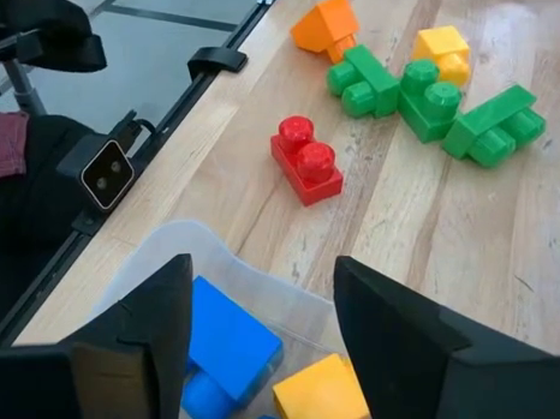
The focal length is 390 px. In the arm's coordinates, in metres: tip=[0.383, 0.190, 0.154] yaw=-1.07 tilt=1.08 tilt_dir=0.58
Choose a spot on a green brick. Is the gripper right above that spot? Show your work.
Green brick: at (429, 96)
Where the gripper would land: (284, 386)
Error right in the picture ≈ 0.129 m
Error up in the picture ≈ 0.196 m
Picture right, in the arm's axes = (cos(yaw), sin(yaw)) = (cos(-1.07), sin(-1.07)) = (0.480, -0.877)
Picture up, in the arm's axes = (-sin(yaw), cos(yaw)) = (0.877, 0.480)
Move = error right × picture right + error up × picture up = 0.129 × (0.480, -0.877) + 0.196 × (0.877, 0.480) = (0.234, -0.019) m
Goal = tip + move = (0.383, 0.190) + (0.234, -0.019) = (0.617, 0.171) m
Distance to move = √(0.234² + (-0.019)²) = 0.235 m
Lined up (within 0.02 m)? 0.235 ≥ 0.02, so no
